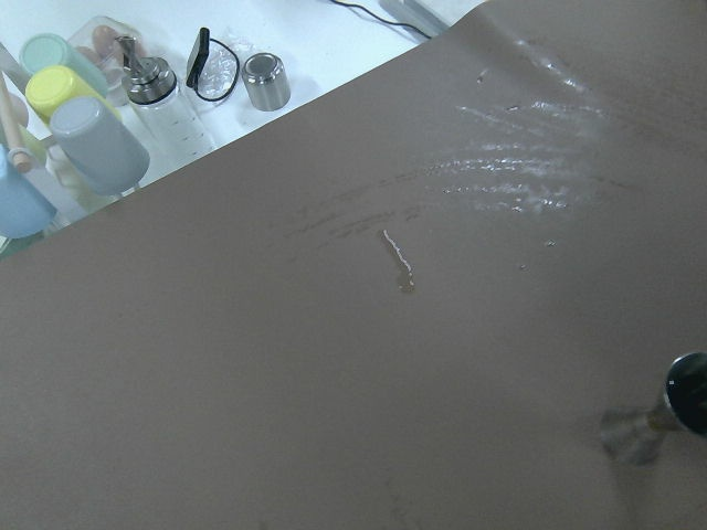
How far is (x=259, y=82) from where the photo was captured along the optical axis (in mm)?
663

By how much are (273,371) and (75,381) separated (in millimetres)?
172

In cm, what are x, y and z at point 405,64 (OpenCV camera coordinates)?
(5.7, -22.5, 56.8)

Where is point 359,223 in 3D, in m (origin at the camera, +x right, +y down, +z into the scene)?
(0.005, -0.041, 0.479)

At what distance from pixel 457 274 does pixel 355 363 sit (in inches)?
4.62

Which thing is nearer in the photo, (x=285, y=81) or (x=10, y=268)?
(x=10, y=268)

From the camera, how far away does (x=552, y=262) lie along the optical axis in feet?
1.44

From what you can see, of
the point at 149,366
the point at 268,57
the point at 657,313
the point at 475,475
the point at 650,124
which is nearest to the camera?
the point at 475,475

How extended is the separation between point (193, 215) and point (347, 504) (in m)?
0.30

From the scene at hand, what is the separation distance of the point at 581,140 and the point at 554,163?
0.04m

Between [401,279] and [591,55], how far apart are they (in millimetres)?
332

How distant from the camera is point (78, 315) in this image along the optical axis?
467 mm

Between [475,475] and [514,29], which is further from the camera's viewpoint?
[514,29]

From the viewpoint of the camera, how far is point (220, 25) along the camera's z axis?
31.54 inches

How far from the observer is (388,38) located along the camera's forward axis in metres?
0.74

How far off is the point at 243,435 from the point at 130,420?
96 millimetres

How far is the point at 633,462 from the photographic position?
357 mm

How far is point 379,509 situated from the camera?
364 millimetres

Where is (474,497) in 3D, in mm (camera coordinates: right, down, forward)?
(84, 161, 361)

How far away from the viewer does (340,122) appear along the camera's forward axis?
540mm

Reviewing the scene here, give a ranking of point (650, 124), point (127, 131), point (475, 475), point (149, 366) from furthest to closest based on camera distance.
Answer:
point (127, 131) → point (650, 124) → point (149, 366) → point (475, 475)

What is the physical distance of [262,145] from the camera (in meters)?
0.54

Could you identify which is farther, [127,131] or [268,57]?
[268,57]
